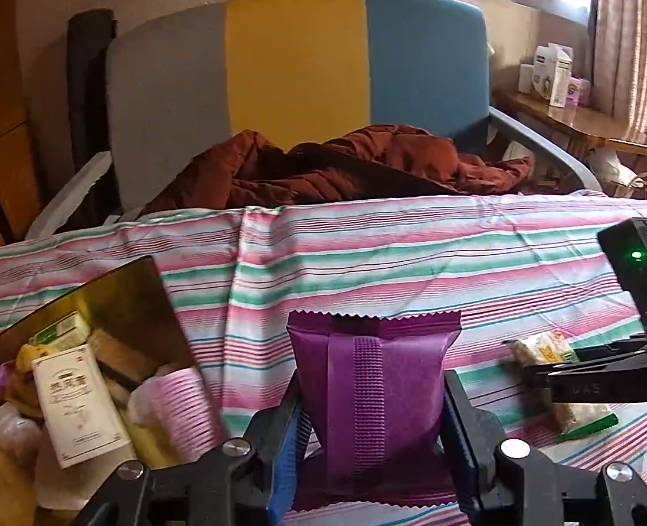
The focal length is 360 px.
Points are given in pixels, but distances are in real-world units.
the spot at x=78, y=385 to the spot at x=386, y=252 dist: 328 millimetres
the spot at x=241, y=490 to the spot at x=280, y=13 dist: 1032 millimetres
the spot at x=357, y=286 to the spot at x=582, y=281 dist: 271 millimetres
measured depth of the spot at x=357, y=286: 356 millimetres
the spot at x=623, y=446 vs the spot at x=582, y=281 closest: The spot at x=623, y=446
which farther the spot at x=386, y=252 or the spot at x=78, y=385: The spot at x=386, y=252
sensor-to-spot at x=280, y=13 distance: 802 millimetres
